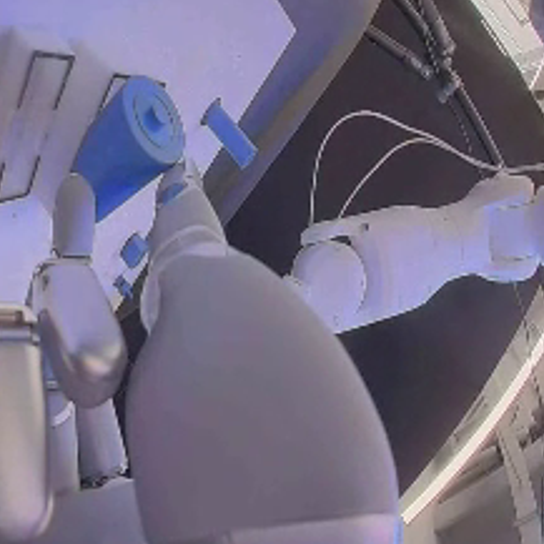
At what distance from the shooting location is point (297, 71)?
41.0 centimetres

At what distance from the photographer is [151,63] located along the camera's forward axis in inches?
6.11

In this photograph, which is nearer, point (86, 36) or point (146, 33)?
point (86, 36)

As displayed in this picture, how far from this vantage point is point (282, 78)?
1.236 feet

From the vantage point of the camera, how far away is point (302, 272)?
0.415 m

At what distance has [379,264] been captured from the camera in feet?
1.394

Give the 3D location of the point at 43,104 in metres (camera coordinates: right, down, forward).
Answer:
(-0.076, -0.050, 0.094)

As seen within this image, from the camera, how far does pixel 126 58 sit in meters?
0.136

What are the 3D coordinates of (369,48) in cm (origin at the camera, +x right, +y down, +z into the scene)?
(22.6, -35.6, 66.4)

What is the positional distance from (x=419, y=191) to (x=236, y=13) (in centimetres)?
63.9

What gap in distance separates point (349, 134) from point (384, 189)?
119mm

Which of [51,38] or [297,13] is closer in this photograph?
[51,38]

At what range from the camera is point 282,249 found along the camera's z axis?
80.4cm

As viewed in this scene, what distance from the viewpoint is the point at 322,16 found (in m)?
0.353

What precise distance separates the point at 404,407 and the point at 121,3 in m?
1.132

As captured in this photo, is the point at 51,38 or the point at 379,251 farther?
the point at 379,251

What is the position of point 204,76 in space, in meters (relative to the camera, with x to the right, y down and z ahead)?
(-0.039, -0.106, 0.214)

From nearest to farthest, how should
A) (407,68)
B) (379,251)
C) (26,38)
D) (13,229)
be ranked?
(26,38) → (13,229) → (379,251) → (407,68)

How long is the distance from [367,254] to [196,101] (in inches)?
10.65

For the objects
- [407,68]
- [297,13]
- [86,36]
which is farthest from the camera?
[407,68]

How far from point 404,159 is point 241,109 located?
0.509m

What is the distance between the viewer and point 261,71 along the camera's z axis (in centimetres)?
30.1

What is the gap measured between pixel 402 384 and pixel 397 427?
0.127m
